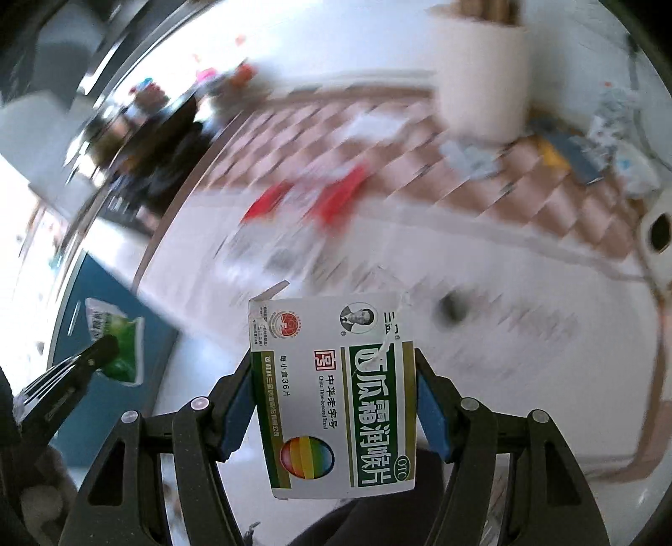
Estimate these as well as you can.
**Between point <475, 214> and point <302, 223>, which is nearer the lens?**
point <475, 214>

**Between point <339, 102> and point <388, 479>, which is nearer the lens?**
point <388, 479>

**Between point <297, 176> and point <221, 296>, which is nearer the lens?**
point <221, 296>

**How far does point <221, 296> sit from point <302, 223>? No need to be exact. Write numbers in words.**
five inches

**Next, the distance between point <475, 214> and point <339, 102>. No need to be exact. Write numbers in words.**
fifteen inches

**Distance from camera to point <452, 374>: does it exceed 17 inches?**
no

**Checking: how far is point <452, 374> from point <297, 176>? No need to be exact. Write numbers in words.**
thirteen inches

